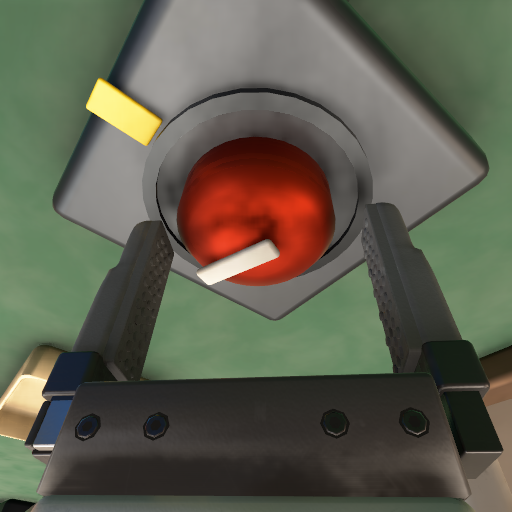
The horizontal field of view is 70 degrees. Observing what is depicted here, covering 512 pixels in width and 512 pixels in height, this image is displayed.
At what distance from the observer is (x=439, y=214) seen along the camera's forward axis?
0.184 meters

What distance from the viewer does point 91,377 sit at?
0.276 ft

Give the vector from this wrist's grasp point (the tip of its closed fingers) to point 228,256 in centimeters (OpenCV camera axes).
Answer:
(-1.2, 0.9, -0.9)

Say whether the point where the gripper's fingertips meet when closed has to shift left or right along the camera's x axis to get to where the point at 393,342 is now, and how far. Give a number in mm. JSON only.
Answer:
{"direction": "right", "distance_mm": 32}

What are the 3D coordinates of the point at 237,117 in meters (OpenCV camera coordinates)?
(-0.006, -0.044, 0.116)

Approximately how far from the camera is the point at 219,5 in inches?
3.91

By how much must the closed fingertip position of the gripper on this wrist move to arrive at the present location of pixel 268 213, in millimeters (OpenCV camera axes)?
(1, -4, -17)

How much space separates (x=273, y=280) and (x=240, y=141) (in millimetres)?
51

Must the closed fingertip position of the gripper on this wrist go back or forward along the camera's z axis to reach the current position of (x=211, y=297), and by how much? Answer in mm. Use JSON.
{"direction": "forward", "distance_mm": 107}

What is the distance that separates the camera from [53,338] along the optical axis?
0.277 metres

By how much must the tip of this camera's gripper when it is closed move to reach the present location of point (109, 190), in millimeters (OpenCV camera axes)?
(-60, -16, 13)

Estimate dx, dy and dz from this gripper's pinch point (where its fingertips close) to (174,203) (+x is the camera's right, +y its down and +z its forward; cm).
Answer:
(-3.4, -1.1, 1.1)

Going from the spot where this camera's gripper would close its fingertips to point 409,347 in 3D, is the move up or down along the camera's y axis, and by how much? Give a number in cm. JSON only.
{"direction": "down", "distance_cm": 3.0}

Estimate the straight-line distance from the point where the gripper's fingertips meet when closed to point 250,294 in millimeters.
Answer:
63

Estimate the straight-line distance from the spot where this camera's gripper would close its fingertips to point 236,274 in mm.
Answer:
19

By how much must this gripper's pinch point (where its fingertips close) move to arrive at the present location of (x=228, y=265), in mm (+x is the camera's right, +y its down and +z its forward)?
(-12, 12, -8)

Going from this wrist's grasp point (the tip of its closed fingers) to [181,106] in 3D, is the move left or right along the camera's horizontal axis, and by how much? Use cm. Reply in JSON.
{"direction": "left", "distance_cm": 2.7}

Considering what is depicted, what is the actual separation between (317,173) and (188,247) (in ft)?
0.169

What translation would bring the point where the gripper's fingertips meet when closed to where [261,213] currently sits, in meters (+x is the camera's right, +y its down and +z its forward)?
(-0.001, -0.004, -0.018)

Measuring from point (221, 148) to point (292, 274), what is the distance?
5.1cm
